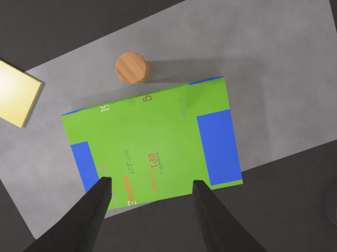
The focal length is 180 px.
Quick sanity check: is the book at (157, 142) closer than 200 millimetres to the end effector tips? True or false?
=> True.
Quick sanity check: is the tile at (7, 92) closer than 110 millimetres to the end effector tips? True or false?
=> False.
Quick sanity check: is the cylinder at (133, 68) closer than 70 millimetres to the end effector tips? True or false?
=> False.
